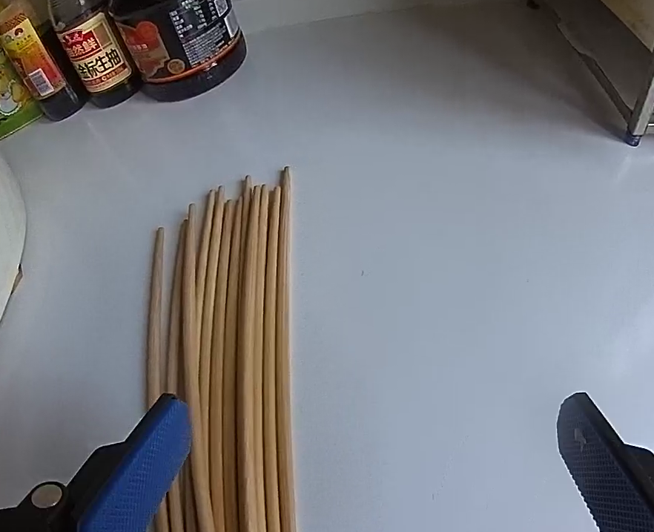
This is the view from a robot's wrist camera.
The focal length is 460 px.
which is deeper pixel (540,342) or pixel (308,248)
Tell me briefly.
The more distant is pixel (308,248).
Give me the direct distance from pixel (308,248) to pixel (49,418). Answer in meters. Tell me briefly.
Estimated: 0.196 meters.
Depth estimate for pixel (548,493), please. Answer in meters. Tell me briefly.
I'd estimate 0.170 meters.
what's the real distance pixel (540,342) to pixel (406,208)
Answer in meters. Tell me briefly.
approx 0.110 meters
